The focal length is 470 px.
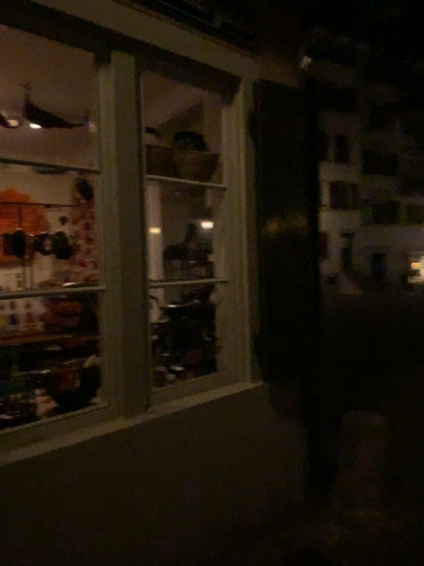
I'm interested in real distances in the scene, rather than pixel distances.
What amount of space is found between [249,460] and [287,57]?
2175 mm

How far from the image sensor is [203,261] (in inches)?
104

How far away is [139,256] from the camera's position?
77.2 inches

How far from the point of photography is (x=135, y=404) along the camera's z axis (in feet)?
6.45

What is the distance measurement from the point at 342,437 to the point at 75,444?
1.63 meters

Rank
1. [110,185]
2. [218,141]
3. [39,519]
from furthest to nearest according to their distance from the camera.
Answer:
1. [218,141]
2. [110,185]
3. [39,519]

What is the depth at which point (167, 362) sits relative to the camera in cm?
235

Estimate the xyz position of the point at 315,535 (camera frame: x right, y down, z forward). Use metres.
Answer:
(0.53, 1.30, 2.40)

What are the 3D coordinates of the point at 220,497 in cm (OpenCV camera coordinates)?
(5, 105, 225)

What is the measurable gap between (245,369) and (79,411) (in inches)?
34.8

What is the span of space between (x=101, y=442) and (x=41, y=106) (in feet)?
7.70

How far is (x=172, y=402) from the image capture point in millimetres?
2105

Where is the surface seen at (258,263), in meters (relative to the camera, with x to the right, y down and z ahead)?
(0.24, -0.07, 2.41)

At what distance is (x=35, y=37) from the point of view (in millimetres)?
2385

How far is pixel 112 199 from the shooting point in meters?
1.94

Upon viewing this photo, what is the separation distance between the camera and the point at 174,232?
356 centimetres

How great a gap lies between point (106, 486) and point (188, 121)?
2.49 m

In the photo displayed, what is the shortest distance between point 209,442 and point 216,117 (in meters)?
1.91

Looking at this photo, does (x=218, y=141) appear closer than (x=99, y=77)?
No

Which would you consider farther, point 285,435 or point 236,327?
point 285,435

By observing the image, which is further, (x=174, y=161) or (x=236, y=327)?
(x=236, y=327)

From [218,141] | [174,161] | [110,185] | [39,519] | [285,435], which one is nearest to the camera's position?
[39,519]

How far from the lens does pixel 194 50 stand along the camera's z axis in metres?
2.16
